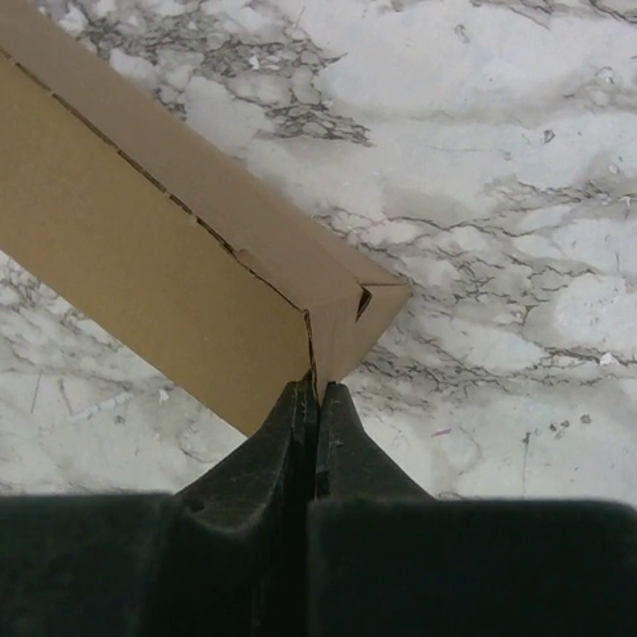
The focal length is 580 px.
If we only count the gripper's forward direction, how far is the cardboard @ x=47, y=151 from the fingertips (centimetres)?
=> Around 9.8 centimetres forward.
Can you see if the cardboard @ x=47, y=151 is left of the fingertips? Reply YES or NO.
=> YES
